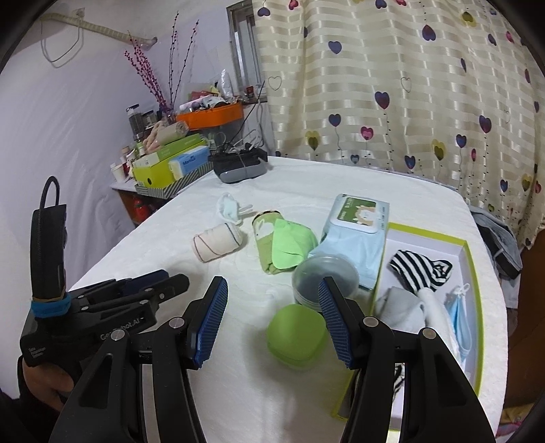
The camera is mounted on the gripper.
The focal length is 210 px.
- I need to know: is the point at (353, 288) nearer the camera than the point at (418, 212) is?
- yes
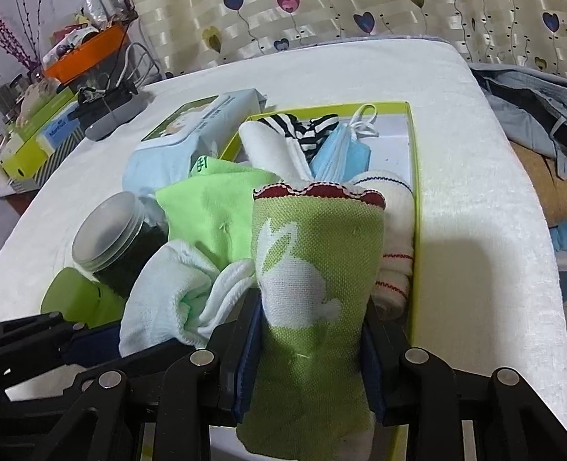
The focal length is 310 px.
- I need to know: is the point at (225, 438) nearer the camera than the point at (428, 118) is?
- yes
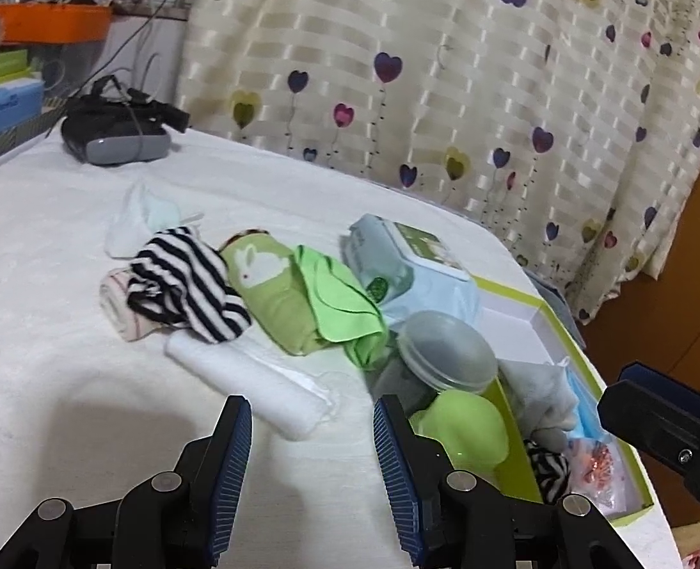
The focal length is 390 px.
- I need to know: is the point at (629, 432) nearer the camera than the point at (270, 57) is?
- yes
